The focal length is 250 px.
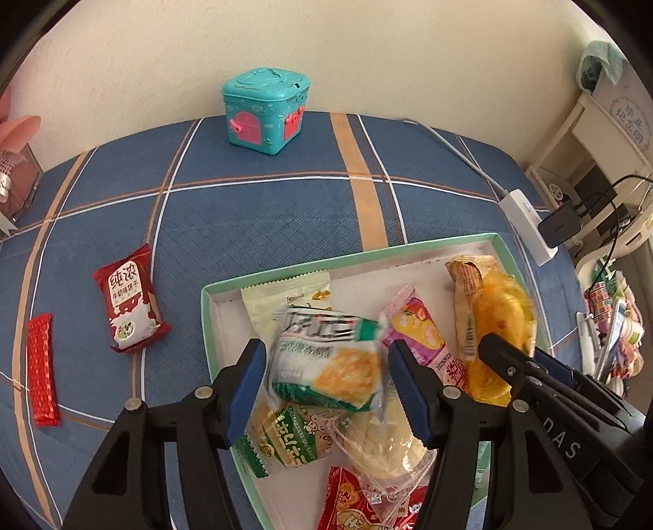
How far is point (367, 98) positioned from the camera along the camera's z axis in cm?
30.7

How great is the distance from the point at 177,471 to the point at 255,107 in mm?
332

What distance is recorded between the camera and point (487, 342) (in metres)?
0.13

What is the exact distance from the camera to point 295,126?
10.21 inches

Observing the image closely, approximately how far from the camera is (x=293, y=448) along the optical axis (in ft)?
0.42

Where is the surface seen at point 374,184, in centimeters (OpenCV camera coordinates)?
(5.3, -10.3, 25.5)

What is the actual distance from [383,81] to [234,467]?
18.99 inches

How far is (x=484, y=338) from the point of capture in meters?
0.13

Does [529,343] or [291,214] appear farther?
[291,214]

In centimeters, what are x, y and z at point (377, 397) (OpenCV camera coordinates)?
(2.7, 6.1, 11.8)

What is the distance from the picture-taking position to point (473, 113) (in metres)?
0.33

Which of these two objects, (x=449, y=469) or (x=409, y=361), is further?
(x=409, y=361)

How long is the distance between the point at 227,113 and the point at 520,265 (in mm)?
409

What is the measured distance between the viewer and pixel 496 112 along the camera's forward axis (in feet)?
1.04

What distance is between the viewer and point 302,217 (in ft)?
0.74

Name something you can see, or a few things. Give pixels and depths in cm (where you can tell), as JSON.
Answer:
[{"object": "teal toy box", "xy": [264, 110], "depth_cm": 20.3}, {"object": "red milk-biscuit packet", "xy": [128, 297], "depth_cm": 15.1}, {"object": "green-and-white cracker packet", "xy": [326, 363], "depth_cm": 12.3}, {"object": "green-rimmed white tray", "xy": [347, 261], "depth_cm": 19.0}, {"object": "thin red bar", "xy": [40, 370]}]

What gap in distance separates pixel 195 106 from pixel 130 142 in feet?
0.37
